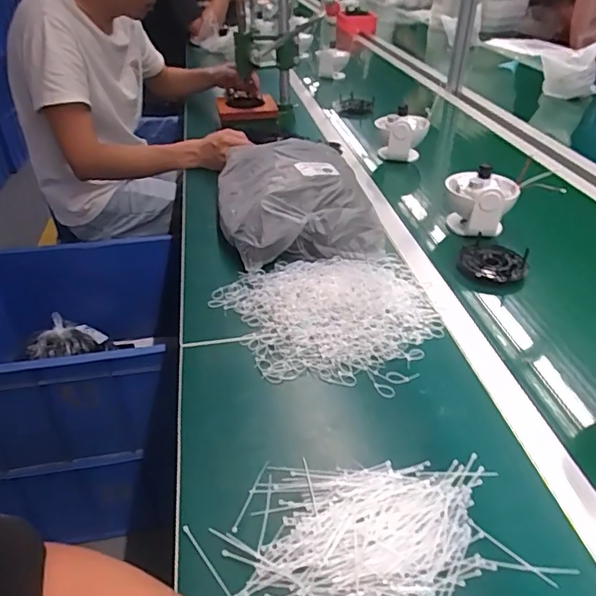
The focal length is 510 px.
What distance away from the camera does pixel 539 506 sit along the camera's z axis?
1.543 ft

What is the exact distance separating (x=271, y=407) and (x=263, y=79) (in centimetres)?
141.9

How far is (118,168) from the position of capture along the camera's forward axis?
1.157 m

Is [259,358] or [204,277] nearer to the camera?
[259,358]

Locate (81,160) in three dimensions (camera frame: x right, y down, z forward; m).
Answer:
(-0.514, -0.326, 1.205)

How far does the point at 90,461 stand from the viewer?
1.056 meters

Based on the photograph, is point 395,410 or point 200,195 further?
point 200,195

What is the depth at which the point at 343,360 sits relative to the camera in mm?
623

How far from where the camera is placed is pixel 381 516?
452 millimetres

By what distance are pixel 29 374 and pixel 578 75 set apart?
1.665 metres

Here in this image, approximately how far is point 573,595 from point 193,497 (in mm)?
329

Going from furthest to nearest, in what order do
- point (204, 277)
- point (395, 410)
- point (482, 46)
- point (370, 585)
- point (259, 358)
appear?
point (482, 46)
point (204, 277)
point (259, 358)
point (395, 410)
point (370, 585)

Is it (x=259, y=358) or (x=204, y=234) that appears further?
(x=204, y=234)

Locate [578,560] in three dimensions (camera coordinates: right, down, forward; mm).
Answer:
(237, 222, 429)

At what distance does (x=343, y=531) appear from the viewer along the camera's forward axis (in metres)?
0.439

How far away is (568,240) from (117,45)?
3.744ft

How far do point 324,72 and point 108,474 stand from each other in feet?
5.049

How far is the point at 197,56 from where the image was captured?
2469 mm

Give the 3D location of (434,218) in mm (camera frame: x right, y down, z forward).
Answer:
(491, -285, 1824)

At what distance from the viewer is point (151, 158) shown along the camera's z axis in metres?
1.127

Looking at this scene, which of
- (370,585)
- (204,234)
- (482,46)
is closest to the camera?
(370,585)

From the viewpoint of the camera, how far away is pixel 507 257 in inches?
31.22

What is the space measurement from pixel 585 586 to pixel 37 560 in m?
0.418
